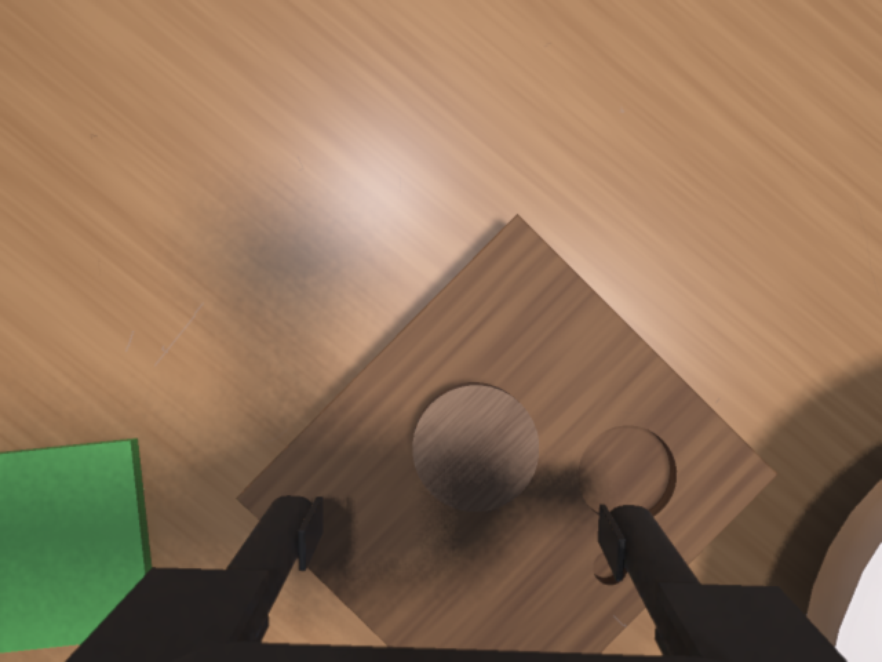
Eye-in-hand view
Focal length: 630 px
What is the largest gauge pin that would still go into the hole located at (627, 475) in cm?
3.0
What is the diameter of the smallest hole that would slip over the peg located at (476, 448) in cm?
3.6
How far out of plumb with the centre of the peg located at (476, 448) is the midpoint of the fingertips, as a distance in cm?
1.3
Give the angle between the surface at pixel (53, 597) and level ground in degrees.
0
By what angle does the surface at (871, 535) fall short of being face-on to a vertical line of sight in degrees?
77
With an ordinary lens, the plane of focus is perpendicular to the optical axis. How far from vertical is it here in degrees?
89
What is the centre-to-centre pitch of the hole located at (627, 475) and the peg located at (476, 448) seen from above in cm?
4.7
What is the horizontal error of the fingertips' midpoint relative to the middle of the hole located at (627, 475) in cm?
5.2
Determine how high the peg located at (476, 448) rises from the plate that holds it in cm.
0.9
